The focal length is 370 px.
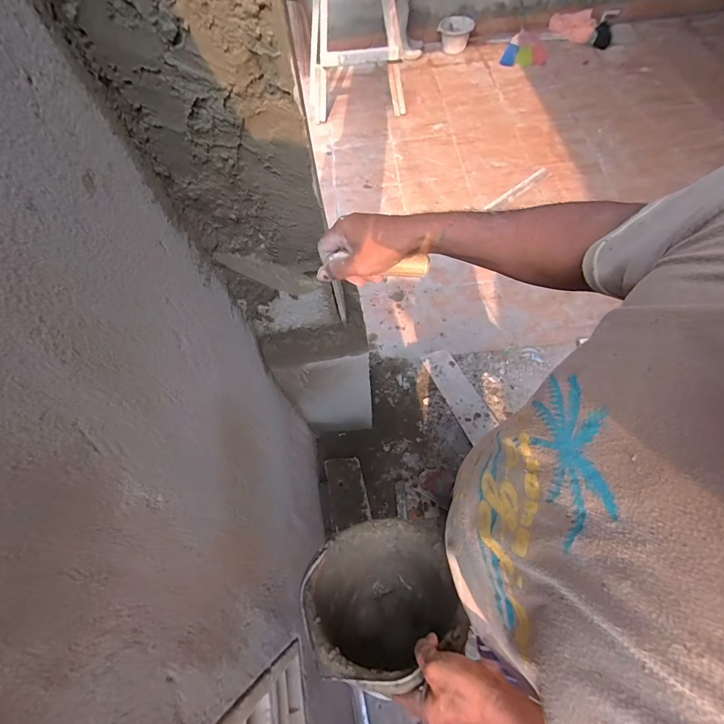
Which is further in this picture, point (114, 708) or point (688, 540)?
point (114, 708)

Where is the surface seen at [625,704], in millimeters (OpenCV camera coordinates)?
(135, 175, 191)

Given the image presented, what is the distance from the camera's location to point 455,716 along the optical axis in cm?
40.5

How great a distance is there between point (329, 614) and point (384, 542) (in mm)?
146

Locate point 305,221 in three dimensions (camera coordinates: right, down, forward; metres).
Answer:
(-0.093, -0.233, 0.619)

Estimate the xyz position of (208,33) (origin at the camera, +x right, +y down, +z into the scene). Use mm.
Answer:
(-158, -339, 385)

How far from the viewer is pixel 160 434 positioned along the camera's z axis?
386mm

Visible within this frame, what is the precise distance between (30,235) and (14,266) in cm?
3.3

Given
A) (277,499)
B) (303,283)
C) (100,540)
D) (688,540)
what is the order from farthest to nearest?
1. (277,499)
2. (303,283)
3. (100,540)
4. (688,540)

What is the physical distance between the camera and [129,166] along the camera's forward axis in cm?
43.3

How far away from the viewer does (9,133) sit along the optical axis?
268mm

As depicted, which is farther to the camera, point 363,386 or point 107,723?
point 363,386

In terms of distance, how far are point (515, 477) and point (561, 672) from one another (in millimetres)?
141

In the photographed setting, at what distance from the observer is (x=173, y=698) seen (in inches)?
12.77

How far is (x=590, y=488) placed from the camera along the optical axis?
239 mm

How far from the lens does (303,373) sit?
1.00 metres

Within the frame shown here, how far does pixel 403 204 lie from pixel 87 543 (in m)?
2.22

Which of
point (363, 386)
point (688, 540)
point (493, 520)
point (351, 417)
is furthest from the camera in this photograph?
point (351, 417)

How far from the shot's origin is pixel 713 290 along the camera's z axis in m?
0.20

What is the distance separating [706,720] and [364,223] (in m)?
0.45

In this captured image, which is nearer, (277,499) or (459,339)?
(277,499)

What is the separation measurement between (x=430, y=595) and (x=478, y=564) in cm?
32.8

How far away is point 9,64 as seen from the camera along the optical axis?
0.28 meters
